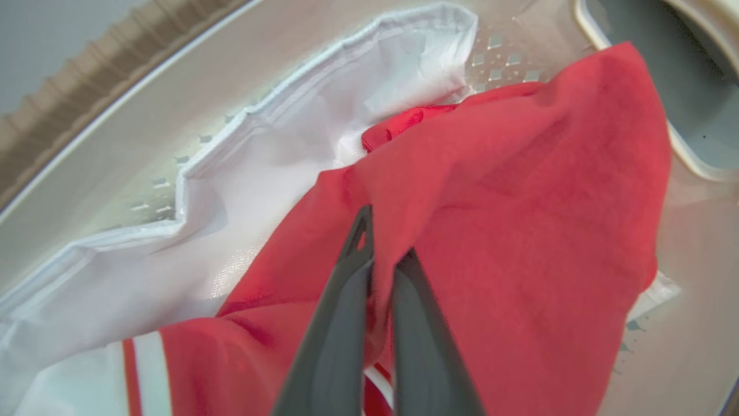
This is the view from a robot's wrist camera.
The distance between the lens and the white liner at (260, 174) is 14.3 cm.
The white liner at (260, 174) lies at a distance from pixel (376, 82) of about 7.8 cm.
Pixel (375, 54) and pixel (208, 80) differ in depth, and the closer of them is pixel (208, 80).
